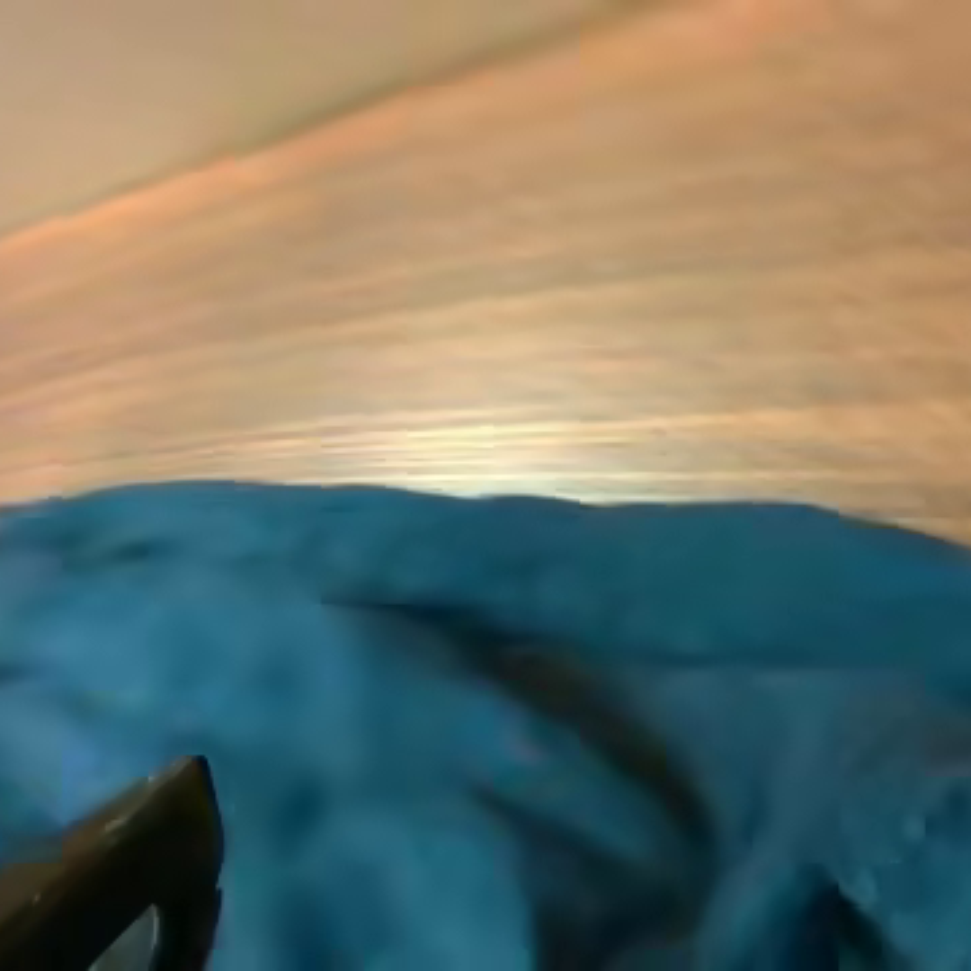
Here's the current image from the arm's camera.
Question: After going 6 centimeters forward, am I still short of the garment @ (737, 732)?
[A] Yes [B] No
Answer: [A] Yes

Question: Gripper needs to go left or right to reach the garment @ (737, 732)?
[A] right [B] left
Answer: [A] right

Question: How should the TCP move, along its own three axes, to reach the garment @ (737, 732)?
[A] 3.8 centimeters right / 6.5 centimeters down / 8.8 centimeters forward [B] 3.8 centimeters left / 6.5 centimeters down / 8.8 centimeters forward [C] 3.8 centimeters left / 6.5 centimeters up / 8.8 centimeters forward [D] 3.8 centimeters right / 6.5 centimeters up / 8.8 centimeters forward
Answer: [A] 3.8 centimeters right / 6.5 centimeters down / 8.8 centimeters forward

